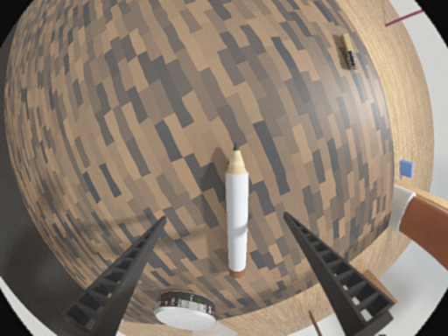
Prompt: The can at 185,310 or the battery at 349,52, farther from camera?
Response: the can

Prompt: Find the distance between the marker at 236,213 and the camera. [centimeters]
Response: 11.7 cm

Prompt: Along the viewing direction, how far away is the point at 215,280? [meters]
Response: 0.157 m

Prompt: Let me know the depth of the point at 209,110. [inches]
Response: 4.6 in

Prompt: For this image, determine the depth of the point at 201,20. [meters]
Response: 0.095 m

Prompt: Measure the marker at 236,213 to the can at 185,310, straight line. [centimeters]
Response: 14.5 cm

